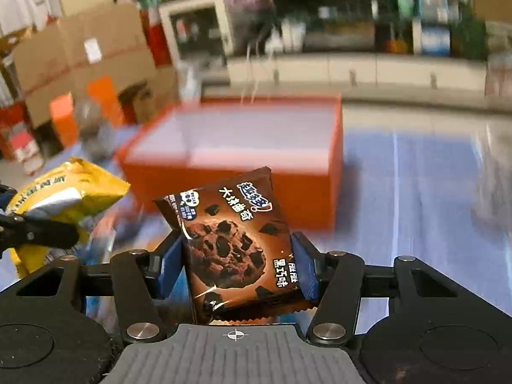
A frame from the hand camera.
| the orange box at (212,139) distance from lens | 15.8 inches. |
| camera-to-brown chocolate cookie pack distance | 4.6 inches. |
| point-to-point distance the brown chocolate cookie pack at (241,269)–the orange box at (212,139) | 11.7 inches. |
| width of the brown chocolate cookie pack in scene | 1.7 inches. |
